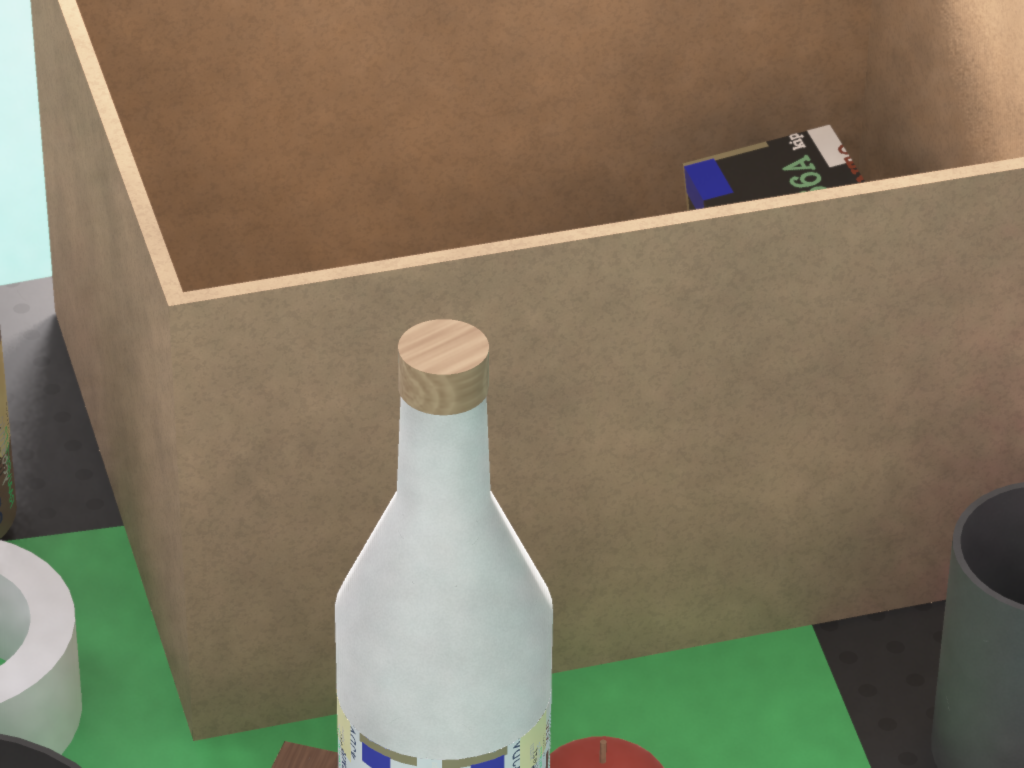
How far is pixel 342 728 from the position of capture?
134.2 centimetres

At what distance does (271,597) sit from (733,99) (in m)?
0.414

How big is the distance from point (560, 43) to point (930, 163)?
17.8 centimetres

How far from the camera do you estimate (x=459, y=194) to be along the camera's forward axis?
1.783m

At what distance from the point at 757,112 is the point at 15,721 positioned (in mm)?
509

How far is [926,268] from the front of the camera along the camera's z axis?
4.915ft

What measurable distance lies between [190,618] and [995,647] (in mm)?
315

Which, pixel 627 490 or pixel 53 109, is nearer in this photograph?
pixel 627 490

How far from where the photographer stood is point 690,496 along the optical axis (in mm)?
1536

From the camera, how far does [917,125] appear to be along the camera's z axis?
1751 mm

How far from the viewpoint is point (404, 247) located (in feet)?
5.883

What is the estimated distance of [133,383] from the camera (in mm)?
1538

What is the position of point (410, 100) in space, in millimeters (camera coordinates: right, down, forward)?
(-46, -130, 1743)

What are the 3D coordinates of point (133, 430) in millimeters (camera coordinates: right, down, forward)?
(-155, 19, 1562)

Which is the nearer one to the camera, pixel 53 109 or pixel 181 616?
pixel 181 616

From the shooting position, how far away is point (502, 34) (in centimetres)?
173.5

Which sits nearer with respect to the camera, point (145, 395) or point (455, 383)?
point (455, 383)
